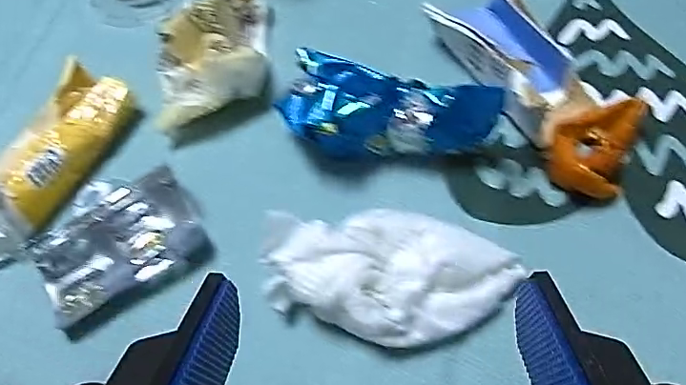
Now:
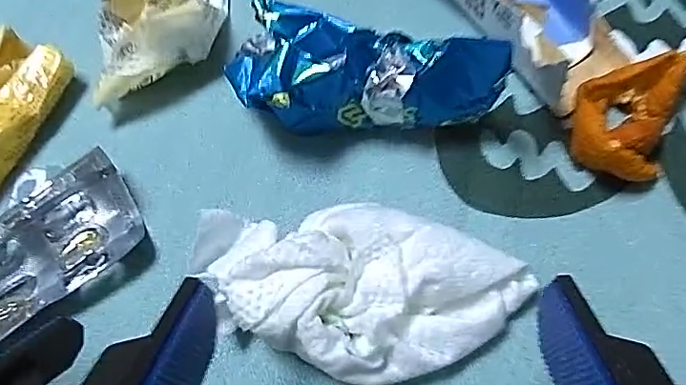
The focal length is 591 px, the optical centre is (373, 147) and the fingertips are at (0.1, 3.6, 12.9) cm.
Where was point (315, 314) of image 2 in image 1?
[357, 287]
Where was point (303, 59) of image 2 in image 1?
[344, 98]
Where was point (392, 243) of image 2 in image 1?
[416, 237]
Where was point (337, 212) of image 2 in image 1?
[371, 214]
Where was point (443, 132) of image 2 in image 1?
[449, 159]
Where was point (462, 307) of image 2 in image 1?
[467, 287]
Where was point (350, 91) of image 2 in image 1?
[380, 124]
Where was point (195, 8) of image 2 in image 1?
[248, 54]
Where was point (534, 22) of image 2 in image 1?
[521, 74]
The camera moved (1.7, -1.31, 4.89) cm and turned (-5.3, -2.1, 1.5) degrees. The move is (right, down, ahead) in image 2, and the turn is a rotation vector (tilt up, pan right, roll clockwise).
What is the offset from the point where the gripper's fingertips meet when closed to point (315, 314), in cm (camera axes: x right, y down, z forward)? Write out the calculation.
In image 1: (357, 287)
Lens distortion: small
Corrected for the turn = (357, 287) rotated by (5.3, 2.1, -1.5) degrees = (382, 230)
Parallax in y = 230 - 314 = -84 px
Pixels from centre = 230 - 147 = 83 px
Depth = (focal length * move down - pixels from centre * move ahead) / parallax = (591 * (-1.31) - 83 * 4.89) / (-84) = (-774.21 - 405.87) / (-84) = -1180.08 / (-84) = 14.0 cm
Right of the camera = (x - centre x) * depth / focal length = (315 - 373) * 14.0 / 591 = -1.4 cm
Down from the camera = (y - centre y) * depth / focal length = (314 - 147) * 14.0 / 591 = 4.0 cm
Offset = (right, down, depth) - fingertips = (-1.4, 4.0, 14.0) - (0.1, 3.6, 12.9) = (-1.5, 0.4, 1.1) cm
Would closing now pinch that exact spot? maybe
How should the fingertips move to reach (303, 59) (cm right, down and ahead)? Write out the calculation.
In image 1: (344, 98)
Lens distortion: small
Corrected for the turn = (344, 98) rotated by (5.3, 2.1, -1.5) degrees = (363, 43)
Parallax in x = 363 - 303 = 60 px
Pixels from centre = 363 - 373 = -10 px
Depth = (focal length * move right - pixels from centre * move ahead) / parallax = (591 * 1.7 - (-10) * 4.89) / 60 = (1004.7 - (-48.9)) / 60 = 1053.6 / 60 = 17.6 cm
Right of the camera = (x - centre x) * depth / focal length = (303 - 373) * 17.6 / 591 = -2.1 cm
Down from the camera = (y - centre y) * depth / focal length = (59 - 147) * 17.6 / 591 = -2.6 cm
Offset = (right, down, depth) - fingertips = (-2.1, -2.6, 17.6) - (0.1, 3.6, 12.9) = (-2.2, -6.2, 4.7) cm
Would closing now pinch that exact spot? no
